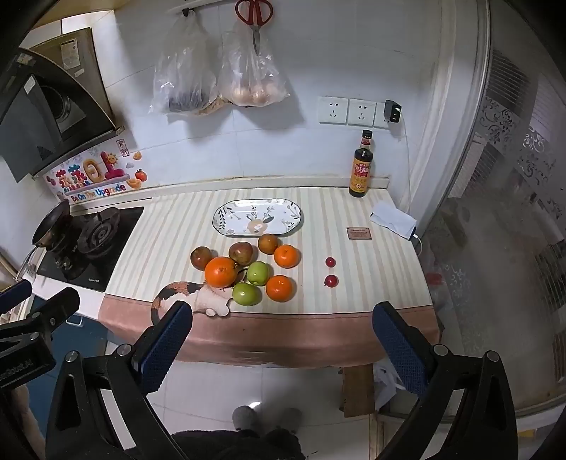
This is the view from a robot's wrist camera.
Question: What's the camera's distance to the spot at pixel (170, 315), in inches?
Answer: 3.7 inches

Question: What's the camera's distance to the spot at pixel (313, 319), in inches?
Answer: 19.2 inches

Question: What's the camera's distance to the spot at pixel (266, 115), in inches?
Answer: 23.4 inches

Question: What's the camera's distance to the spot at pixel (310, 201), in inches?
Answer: 29.3 inches

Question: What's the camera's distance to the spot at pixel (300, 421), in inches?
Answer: 33.6 inches

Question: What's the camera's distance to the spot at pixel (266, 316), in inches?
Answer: 19.5 inches

